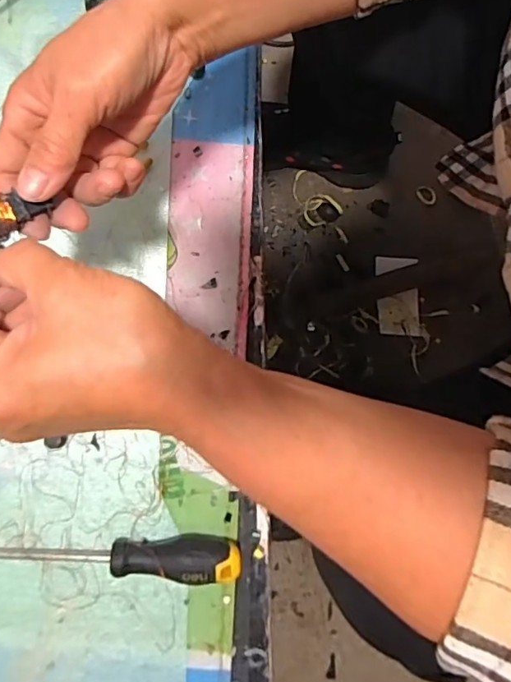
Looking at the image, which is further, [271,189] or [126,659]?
[271,189]

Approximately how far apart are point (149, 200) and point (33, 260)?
24.1 cm

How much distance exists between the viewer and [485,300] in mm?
787

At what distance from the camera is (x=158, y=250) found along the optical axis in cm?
43.7

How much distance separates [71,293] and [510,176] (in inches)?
10.11

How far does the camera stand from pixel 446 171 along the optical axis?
1.507ft

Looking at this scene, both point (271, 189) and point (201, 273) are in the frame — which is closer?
point (201, 273)

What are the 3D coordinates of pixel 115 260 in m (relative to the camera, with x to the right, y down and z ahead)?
(-0.120, -0.072, 0.428)

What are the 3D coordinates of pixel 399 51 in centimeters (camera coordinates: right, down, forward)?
(10.7, -21.7, 36.4)

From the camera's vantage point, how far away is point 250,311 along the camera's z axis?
1.508 feet

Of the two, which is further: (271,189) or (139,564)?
(271,189)

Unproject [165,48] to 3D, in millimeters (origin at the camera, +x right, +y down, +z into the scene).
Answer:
(-43, -143, 224)

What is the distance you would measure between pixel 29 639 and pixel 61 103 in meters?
0.410

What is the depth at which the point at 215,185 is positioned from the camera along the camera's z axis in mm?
443

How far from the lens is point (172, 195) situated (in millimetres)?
437

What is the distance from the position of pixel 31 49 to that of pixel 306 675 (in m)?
0.791

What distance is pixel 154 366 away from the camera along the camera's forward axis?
203mm

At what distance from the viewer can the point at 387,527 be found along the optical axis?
0.236 metres

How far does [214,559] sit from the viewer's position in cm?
43.5

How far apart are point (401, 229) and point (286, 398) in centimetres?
60.6

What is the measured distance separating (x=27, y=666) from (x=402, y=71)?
534 mm
